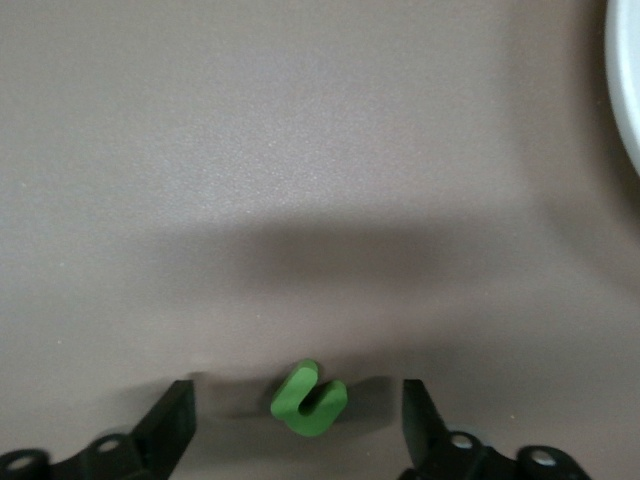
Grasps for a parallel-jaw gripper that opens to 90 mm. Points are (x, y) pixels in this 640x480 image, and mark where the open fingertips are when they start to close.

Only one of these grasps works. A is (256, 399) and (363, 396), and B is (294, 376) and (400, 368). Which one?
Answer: A

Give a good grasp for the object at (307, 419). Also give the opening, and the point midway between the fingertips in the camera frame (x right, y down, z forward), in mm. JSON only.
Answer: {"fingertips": [[261, 363], [357, 429]], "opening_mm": 46, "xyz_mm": [-5, 60, 151]}

